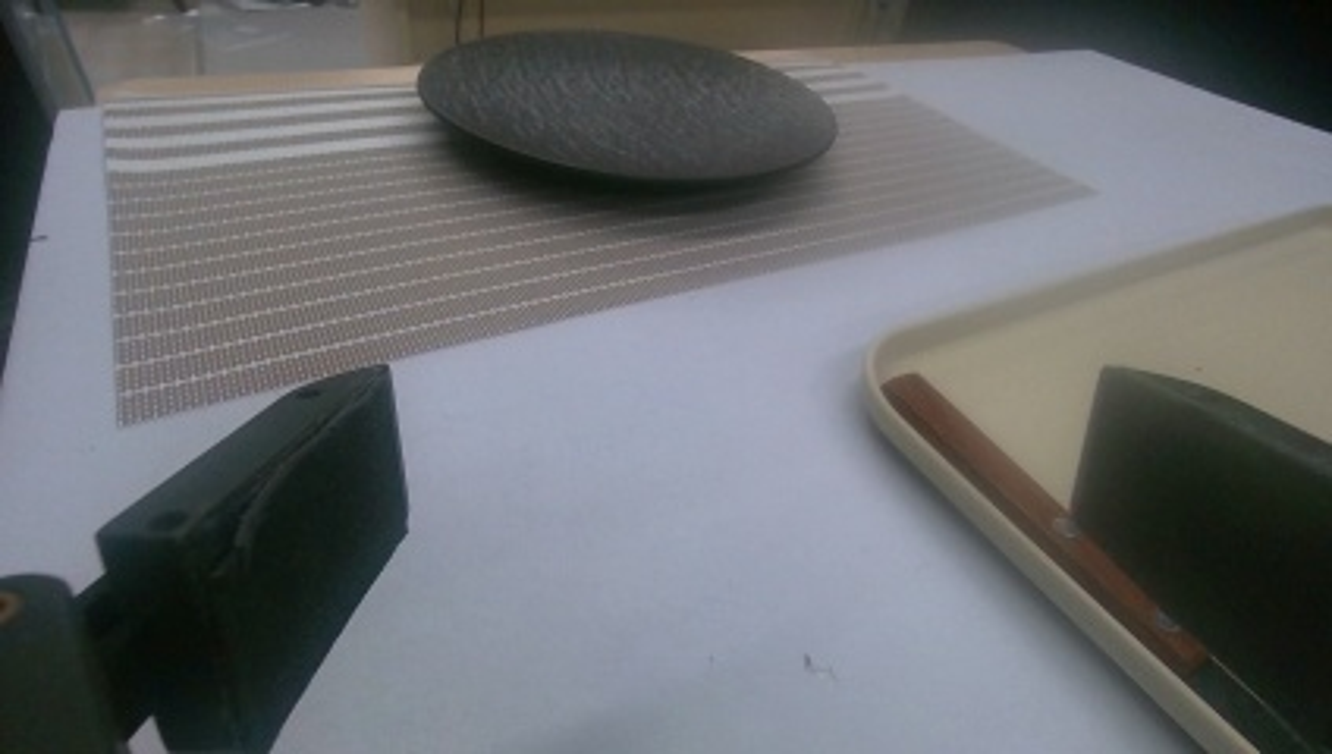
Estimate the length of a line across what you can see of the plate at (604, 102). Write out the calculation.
Actual span ≈ 20.0 cm
Opposite edges: (418, 81), (833, 133)
Span in pixels = sqrt((833 - 418)^2 + (133 - 81)^2) = 418 px
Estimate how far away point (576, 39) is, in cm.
40.1
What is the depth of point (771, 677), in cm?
14.6
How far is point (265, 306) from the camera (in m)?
0.217
